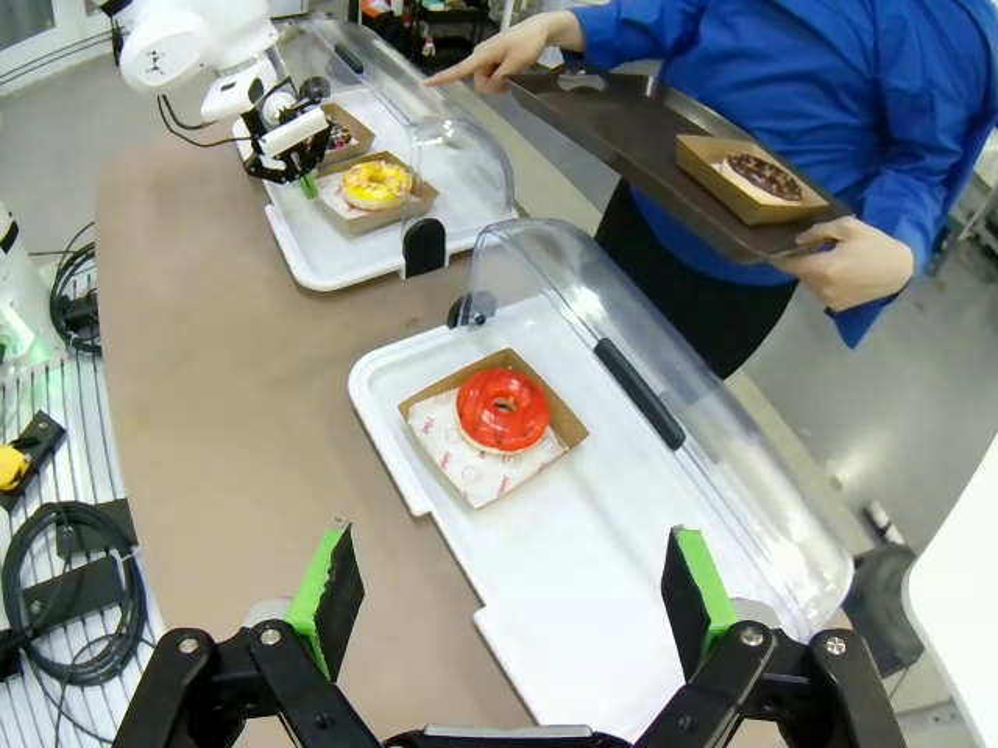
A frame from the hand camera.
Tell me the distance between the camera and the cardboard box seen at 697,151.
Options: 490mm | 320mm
490mm
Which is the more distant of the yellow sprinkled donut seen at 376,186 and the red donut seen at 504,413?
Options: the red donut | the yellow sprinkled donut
the yellow sprinkled donut
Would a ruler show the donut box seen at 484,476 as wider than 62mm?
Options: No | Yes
Yes
